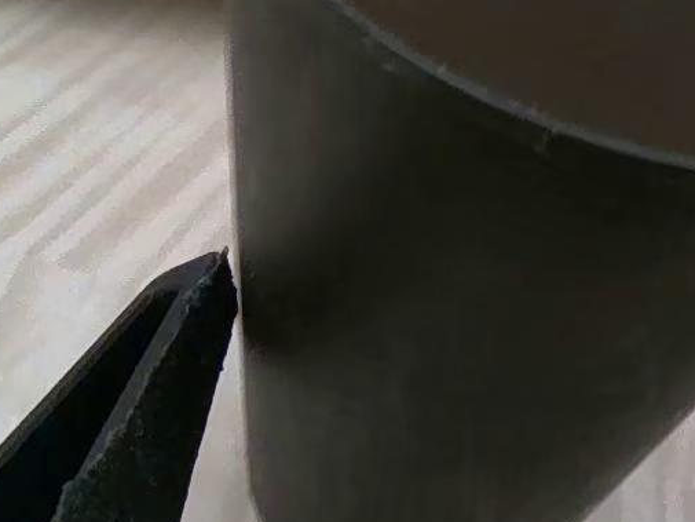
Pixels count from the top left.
**What distance separates the surface at (691,291) from the camera?**
I'd say 8.1 cm.

**How far does the surface at (668,259) lie from the point of view of this shot?**
I'd say 7.7 cm.

**Tell me the distance from the viewpoint to the surface at (28,179).**
About 22.8 cm.

**Say the depth of the surface at (428,287).**
Maybe 9.0 cm.

**Quick one: depth of the surface at (329,210)?**
9.2 cm.

